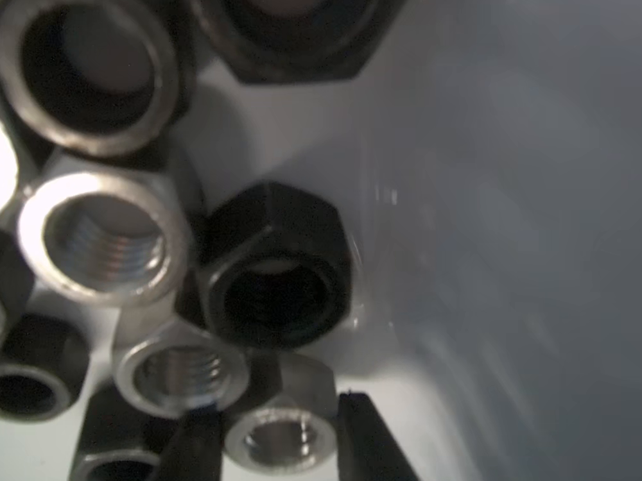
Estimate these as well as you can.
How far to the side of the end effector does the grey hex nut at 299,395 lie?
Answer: right: 0.6 cm
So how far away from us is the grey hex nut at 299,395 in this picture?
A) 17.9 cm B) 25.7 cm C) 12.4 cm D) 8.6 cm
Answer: D
